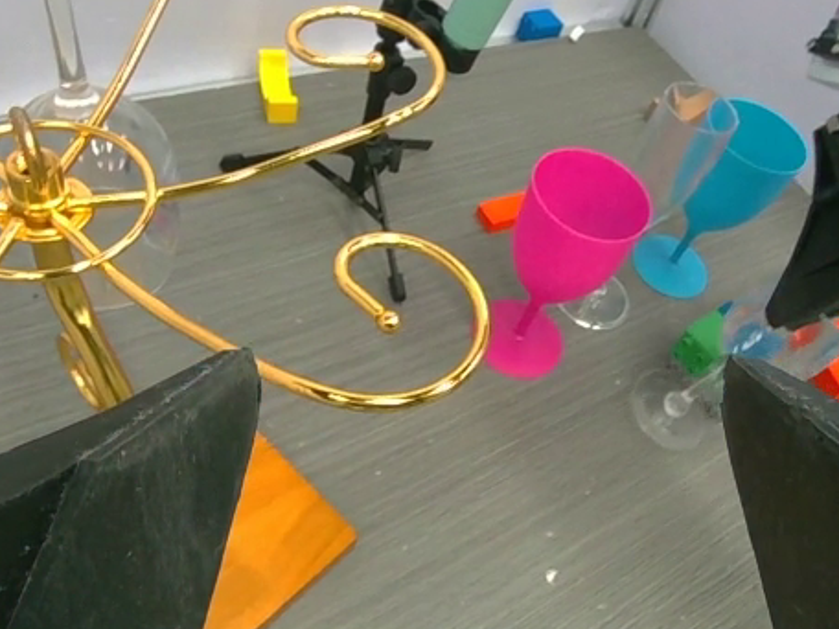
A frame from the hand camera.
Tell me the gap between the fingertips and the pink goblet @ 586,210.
approx 0.417 m
